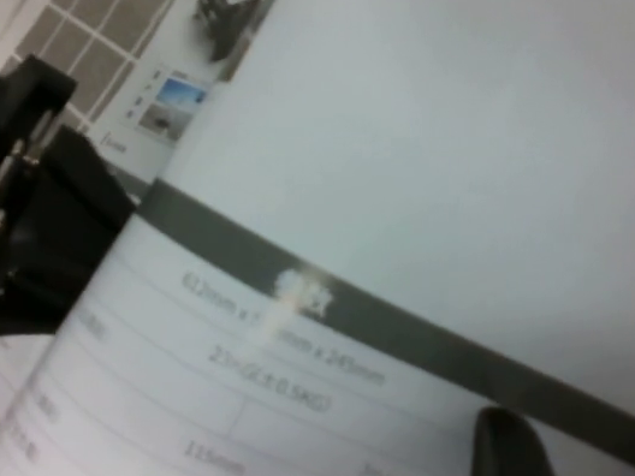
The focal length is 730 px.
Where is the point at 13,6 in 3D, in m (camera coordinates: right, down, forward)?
(-0.203, -0.155, 0.498)

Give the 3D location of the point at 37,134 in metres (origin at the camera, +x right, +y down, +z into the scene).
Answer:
(-0.081, -0.030, 0.214)

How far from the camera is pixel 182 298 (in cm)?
12.6

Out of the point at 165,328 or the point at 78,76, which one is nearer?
the point at 165,328

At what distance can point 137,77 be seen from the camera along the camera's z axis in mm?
353

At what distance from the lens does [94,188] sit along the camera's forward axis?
21.6 cm

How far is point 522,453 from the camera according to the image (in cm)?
9.7

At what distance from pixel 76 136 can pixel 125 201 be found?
0.078 feet

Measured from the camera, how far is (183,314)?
0.411 feet

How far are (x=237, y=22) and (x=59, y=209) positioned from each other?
14.9cm

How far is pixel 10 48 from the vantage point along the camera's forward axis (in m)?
0.468

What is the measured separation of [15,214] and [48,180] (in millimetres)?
15

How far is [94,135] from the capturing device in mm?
352

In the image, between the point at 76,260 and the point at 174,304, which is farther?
the point at 76,260

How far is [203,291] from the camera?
12.5 cm

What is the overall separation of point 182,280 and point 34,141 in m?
0.108

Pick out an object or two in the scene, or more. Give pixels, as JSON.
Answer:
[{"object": "page", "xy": [433, 167]}]

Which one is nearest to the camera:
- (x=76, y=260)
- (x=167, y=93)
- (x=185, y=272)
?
(x=185, y=272)
